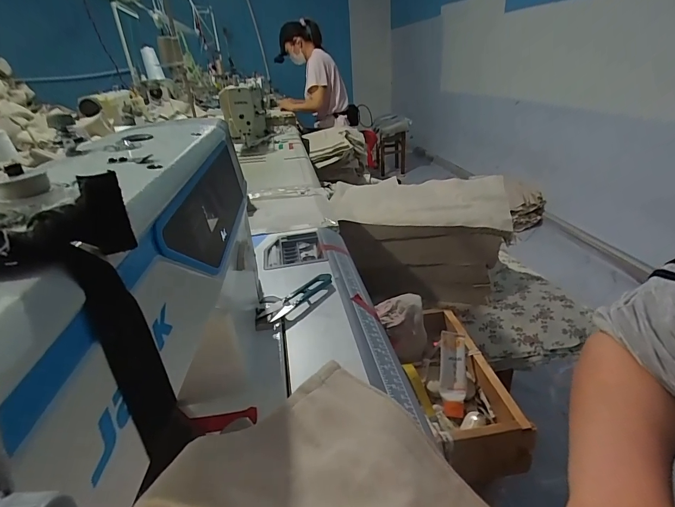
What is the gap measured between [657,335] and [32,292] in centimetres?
38.8

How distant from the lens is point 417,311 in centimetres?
71.9

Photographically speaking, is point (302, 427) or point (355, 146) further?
point (355, 146)

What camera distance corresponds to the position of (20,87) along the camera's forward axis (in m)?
1.43

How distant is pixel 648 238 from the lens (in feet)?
6.19

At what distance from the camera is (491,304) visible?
92.7 cm

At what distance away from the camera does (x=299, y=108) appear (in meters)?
2.35

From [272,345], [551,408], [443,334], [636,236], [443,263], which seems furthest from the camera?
[636,236]

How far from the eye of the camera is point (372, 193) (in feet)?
3.46

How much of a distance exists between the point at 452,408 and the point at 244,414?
17.36 inches

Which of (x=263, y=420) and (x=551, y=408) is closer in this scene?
(x=263, y=420)

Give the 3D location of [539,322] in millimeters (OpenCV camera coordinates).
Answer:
(471, 162, 870)

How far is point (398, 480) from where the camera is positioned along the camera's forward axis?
0.26m

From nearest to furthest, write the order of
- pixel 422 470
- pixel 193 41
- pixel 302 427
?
pixel 422 470, pixel 302 427, pixel 193 41

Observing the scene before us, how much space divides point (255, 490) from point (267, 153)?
117.4cm

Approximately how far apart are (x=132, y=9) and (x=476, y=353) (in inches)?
65.83

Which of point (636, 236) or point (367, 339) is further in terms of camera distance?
point (636, 236)

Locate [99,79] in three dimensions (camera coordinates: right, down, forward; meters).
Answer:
(-1.136, -0.829, 1.783)

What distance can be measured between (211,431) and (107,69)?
187.6 centimetres

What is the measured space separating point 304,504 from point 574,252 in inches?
77.44

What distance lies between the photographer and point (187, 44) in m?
2.16

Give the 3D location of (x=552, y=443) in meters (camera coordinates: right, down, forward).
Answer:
(0.646, 0.570, 1.123)

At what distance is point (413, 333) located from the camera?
0.72 meters
